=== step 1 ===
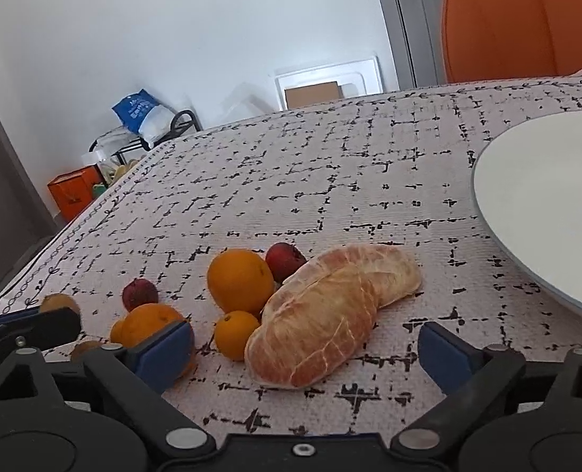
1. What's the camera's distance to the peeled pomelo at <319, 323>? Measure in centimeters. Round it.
It's roughly 17 cm from the lens.
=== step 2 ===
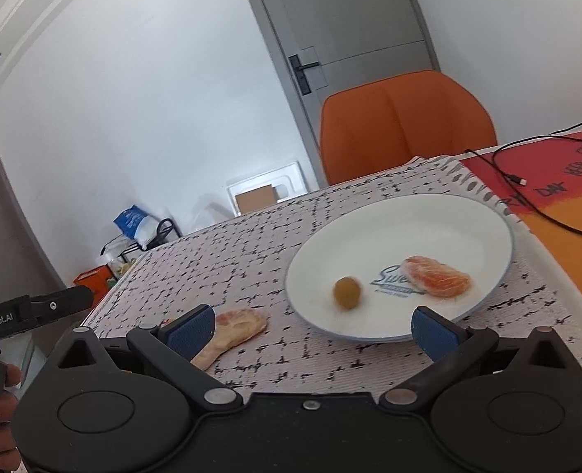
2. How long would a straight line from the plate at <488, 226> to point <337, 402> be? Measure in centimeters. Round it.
About 25 cm, straight-line.
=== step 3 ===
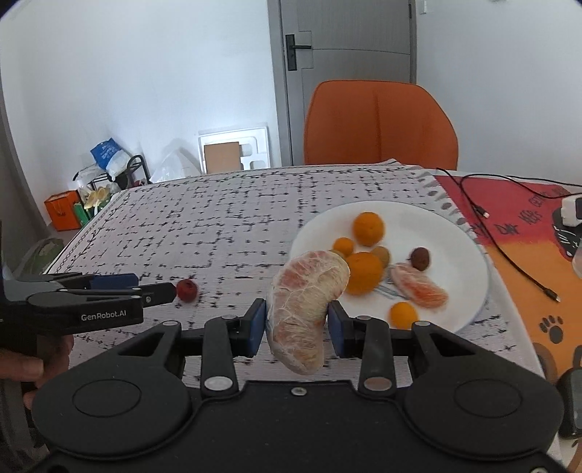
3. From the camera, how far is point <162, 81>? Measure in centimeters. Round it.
It's about 138 cm away.
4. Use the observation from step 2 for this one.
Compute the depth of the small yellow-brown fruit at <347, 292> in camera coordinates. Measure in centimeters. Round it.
Close to 26 cm.
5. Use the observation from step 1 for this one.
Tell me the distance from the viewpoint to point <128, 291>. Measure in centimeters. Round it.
It's roughly 24 cm from the lens.
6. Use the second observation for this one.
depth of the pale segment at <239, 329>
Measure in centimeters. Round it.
28 cm or so.
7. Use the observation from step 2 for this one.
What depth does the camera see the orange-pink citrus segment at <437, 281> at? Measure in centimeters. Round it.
Around 22 cm.
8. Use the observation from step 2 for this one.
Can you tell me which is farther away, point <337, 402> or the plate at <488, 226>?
The plate at <488, 226> is the farther one.
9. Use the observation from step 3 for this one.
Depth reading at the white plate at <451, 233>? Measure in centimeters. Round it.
About 28 cm from the camera.
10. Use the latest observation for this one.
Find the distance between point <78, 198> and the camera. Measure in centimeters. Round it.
Roughly 165 cm from the viewpoint.
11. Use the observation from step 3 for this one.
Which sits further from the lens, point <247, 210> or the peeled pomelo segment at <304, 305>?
Point <247, 210>, I'd say.
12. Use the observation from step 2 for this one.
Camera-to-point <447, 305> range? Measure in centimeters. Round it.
Roughly 21 cm from the viewpoint.
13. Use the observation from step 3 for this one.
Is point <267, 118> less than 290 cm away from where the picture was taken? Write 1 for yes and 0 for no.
1
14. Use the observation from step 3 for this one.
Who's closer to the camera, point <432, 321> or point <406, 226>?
The closer one is point <432, 321>.
